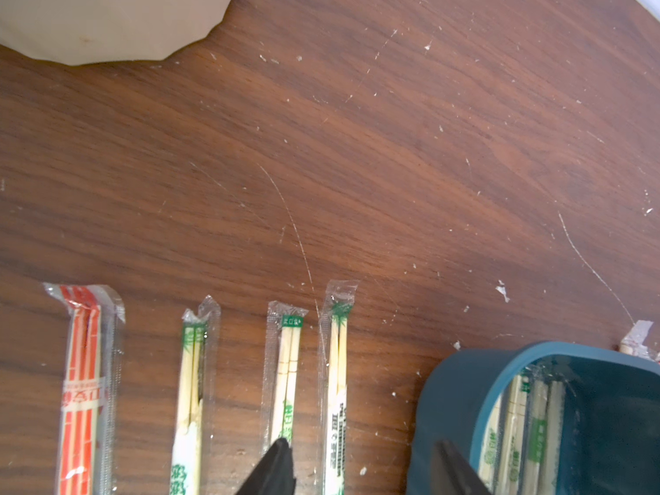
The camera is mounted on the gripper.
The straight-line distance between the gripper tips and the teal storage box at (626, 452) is 22.3 centimeters.
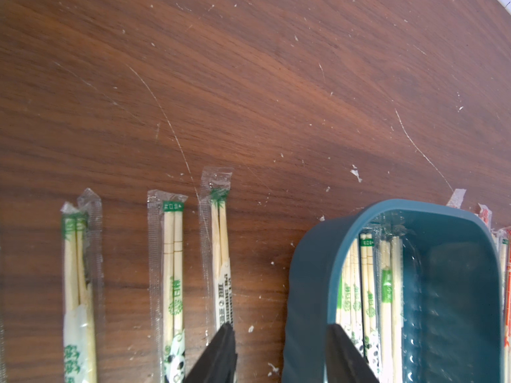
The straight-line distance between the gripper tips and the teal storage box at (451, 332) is 19.3 centimeters.
